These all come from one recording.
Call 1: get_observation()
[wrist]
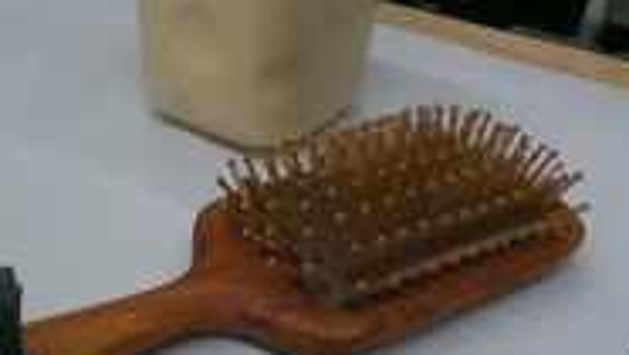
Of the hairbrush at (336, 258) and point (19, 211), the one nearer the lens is the hairbrush at (336, 258).
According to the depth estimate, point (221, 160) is 0.311 meters from the camera.
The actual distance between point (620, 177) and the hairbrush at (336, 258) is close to 0.167 meters.
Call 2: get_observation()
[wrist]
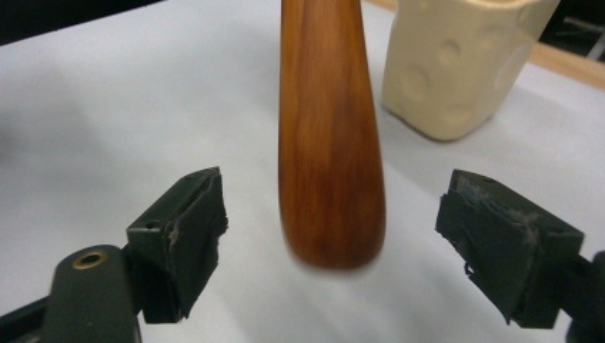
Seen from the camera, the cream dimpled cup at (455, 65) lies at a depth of 0.202 meters.
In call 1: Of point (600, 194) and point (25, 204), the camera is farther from point (600, 194).
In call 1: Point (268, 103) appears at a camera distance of 0.300 meters.
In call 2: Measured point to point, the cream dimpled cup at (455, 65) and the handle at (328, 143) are 0.165 meters apart.
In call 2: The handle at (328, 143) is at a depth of 0.081 meters.
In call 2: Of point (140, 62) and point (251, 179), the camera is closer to point (251, 179).
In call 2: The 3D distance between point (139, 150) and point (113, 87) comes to 0.115 meters.
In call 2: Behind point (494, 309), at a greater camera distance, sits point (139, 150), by 0.093 meters.
